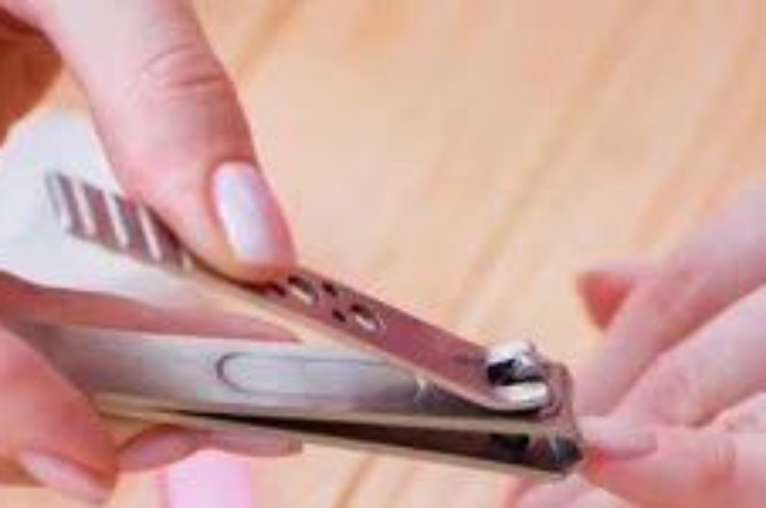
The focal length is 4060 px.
Operator: Out of the metal manicure tool located at (310, 384) and the spot at pixel (394, 235), which one is the farther away?
Robot: That's the spot at pixel (394, 235).
Operator: Out of the spot at pixel (577, 72) and the spot at pixel (316, 425), which one is the farther away?
Robot: That's the spot at pixel (577, 72).
Operator: What's the length of the vector from the metal manicure tool located at (310, 384) to the spot at pixel (577, 72), in centimeters? Roughly is fine.
Robot: It's about 16cm.
Operator: What's the distance to the spot at pixel (442, 72) from the camera position, in centimeters? Roughly is fine.
Robot: I'd estimate 69cm.
Operator: Using depth, how far is the spot at pixel (316, 425) from the spot at pixel (394, 235), in centimeters? Roughly is fine.
Robot: They're about 12cm apart.
